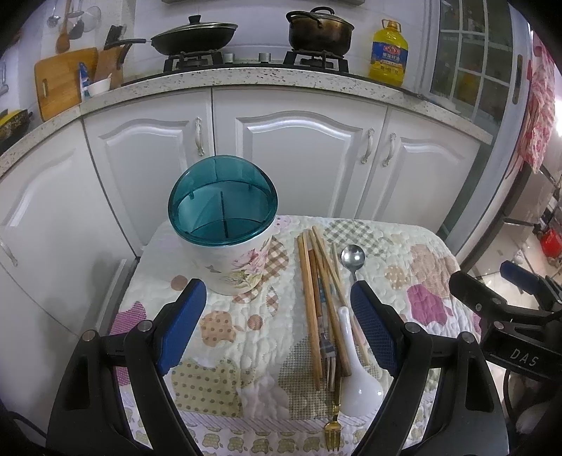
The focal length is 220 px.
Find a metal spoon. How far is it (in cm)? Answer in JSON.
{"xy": [352, 255], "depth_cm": 31.6}
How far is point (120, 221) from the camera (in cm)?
69.1
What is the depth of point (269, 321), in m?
0.250
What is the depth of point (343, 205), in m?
0.671
